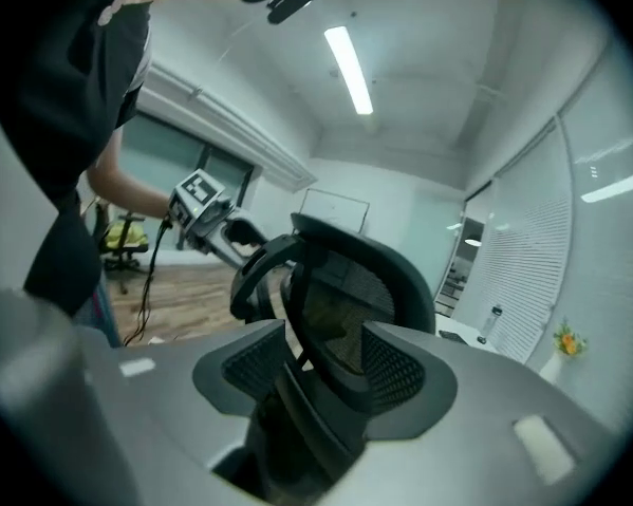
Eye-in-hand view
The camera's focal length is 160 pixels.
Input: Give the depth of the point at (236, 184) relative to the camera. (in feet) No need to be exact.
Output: 8 feet
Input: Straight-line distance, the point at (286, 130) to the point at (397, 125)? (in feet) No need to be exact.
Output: 7 feet
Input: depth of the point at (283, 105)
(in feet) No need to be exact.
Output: 7 feet
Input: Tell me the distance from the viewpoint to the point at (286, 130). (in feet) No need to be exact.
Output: 8 feet
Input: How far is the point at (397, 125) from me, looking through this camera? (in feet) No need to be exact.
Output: 7 feet
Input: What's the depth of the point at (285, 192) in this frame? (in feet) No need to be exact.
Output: 11 feet
